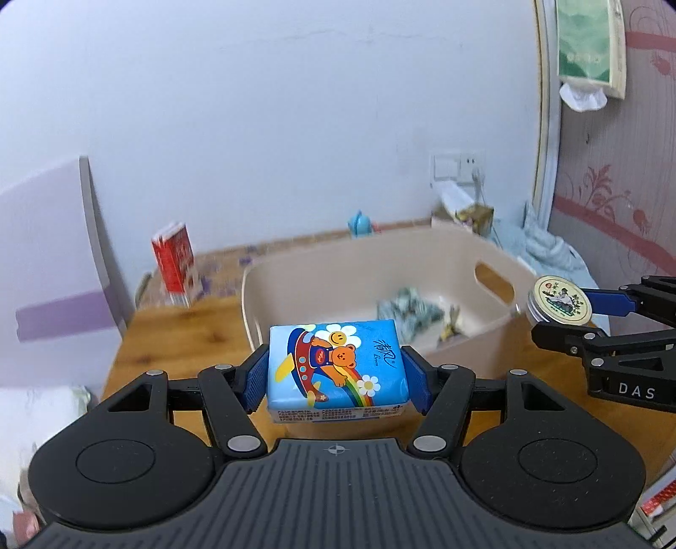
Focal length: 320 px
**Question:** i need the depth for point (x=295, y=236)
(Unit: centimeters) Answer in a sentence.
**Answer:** It's about 67.5cm away.

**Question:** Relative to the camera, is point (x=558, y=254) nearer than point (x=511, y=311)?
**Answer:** nope

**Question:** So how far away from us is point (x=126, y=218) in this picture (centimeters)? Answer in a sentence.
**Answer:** It's about 53.5cm away.

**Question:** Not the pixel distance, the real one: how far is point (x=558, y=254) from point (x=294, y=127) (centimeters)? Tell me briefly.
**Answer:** roughly 66.0cm

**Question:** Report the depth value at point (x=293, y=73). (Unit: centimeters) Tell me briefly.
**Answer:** Depth: 50.3cm.

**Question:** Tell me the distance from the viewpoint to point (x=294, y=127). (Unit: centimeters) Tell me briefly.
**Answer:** 55.9cm or so.

